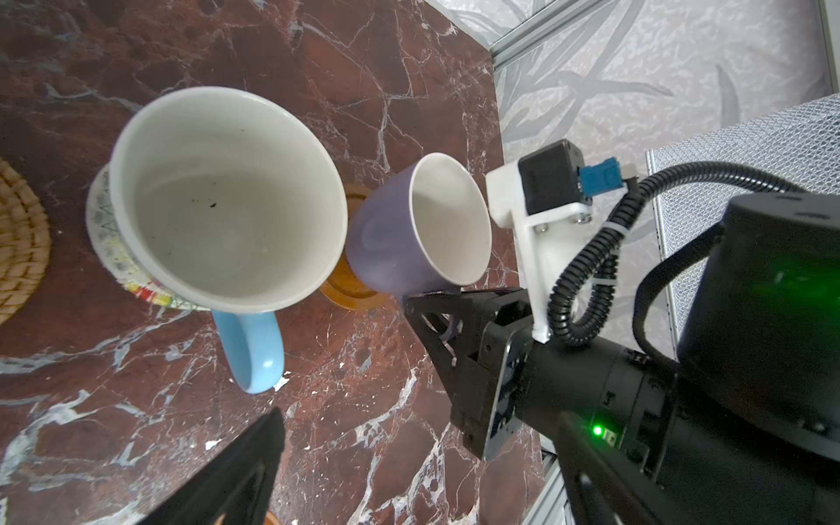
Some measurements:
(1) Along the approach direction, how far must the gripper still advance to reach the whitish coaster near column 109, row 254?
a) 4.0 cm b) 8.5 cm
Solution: b
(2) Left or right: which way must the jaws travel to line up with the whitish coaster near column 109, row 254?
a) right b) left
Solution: b
